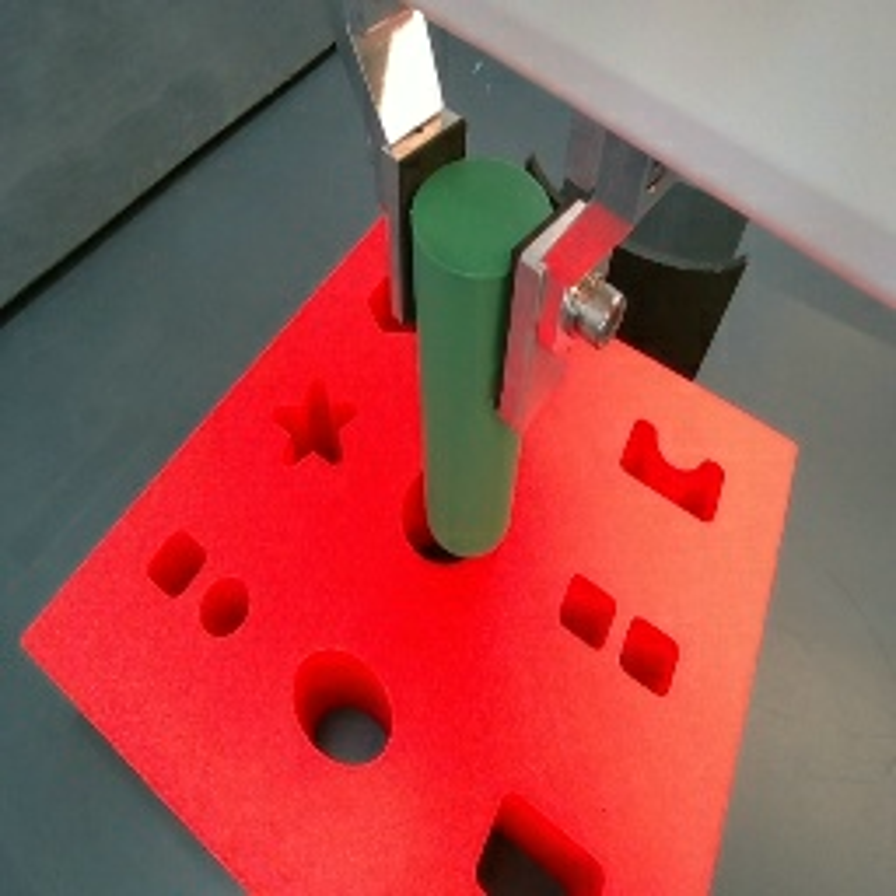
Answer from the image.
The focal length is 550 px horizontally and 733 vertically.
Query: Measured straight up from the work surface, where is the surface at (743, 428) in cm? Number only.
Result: 4.9
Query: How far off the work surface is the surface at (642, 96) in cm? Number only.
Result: 20.4
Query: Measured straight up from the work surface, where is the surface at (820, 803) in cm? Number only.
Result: 0.0
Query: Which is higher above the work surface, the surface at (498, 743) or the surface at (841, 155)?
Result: surface at (841, 155)
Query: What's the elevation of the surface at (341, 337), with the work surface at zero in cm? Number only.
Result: 5.0
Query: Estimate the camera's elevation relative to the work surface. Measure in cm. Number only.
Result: 23.8
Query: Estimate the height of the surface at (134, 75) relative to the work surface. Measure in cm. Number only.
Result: 4.4
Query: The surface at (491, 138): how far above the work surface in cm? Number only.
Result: 0.0
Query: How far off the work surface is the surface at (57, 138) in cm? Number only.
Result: 4.1
